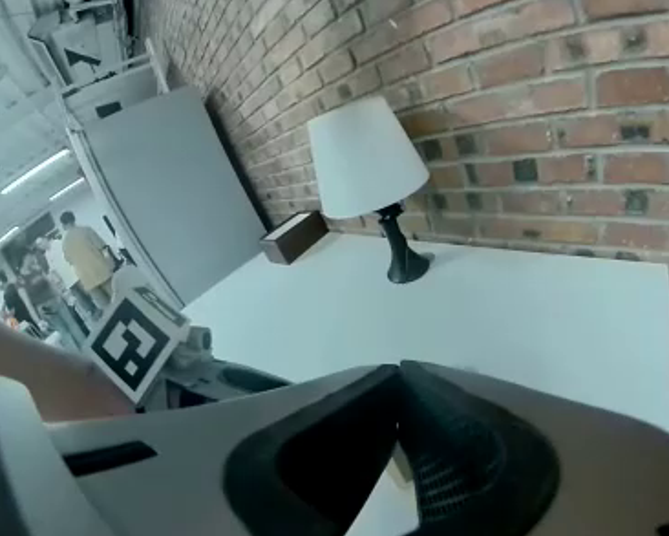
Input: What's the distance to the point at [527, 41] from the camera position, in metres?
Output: 0.23
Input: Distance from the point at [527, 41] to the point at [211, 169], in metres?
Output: 1.21
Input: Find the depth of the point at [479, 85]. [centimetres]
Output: 33
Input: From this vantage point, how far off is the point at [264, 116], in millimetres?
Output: 876
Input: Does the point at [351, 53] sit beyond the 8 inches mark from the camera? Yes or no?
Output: Yes
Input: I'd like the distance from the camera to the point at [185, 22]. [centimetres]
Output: 94
